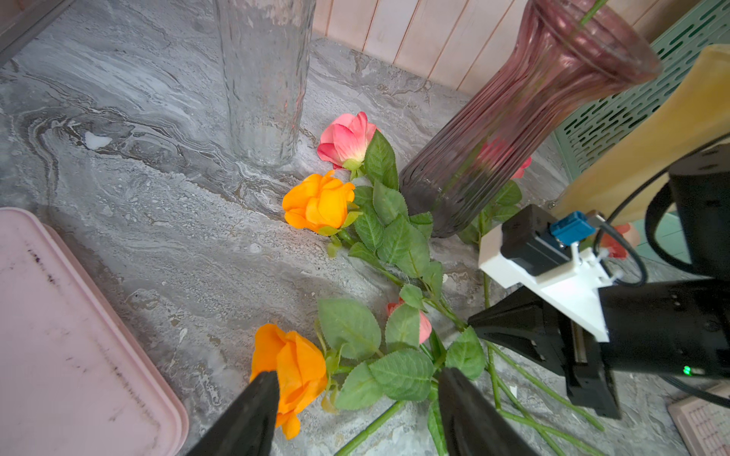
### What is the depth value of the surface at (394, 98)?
419 millimeters

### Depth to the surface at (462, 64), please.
491 millimeters

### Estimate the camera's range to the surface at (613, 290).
176 millimeters

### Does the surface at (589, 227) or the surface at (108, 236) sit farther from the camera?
the surface at (108, 236)

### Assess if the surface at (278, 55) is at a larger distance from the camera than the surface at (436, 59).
no

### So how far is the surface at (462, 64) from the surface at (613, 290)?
465 millimeters

